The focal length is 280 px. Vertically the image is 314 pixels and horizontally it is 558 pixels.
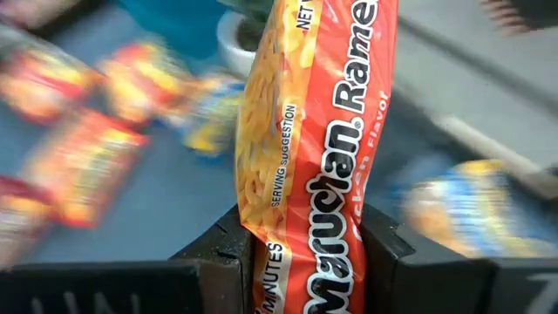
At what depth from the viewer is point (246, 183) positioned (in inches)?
3.17

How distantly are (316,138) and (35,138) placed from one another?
1.594 feet

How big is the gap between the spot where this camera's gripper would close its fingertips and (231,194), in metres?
0.245

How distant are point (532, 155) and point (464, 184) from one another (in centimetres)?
10.6

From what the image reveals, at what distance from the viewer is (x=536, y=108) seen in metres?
0.350

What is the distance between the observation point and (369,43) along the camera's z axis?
0.072 metres

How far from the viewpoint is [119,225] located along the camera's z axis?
0.337 m

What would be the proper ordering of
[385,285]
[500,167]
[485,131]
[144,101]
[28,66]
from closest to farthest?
1. [385,285]
2. [500,167]
3. [485,131]
4. [144,101]
5. [28,66]

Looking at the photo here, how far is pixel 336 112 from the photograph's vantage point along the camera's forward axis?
0.069 m

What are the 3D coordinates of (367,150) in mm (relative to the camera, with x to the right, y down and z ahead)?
(22, -1, 69)

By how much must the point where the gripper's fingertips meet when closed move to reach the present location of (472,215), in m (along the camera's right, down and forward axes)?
(0.179, 0.038, 0.165)

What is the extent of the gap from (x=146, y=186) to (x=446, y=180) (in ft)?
1.130

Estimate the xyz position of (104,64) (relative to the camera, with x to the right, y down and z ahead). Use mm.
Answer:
(-278, -148, 452)

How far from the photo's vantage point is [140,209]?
1.126 feet

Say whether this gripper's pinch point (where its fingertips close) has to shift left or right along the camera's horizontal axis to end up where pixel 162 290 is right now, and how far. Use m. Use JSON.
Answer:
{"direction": "left", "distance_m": 0.025}

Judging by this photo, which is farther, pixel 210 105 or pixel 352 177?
pixel 210 105

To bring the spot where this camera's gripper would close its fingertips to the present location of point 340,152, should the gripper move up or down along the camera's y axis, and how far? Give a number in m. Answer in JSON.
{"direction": "up", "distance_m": 0.020}

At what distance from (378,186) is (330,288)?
0.287 metres

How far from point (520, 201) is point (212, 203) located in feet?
1.086

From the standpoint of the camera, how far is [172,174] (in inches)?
14.19

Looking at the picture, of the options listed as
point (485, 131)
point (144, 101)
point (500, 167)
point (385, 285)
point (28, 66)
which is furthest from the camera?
point (28, 66)

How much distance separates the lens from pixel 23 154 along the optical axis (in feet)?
1.278

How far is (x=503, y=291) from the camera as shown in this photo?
0.121 feet

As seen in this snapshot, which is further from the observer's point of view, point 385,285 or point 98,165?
point 98,165

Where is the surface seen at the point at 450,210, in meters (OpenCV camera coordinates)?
(0.170, 0.053, 0.280)

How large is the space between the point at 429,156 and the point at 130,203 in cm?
36.3
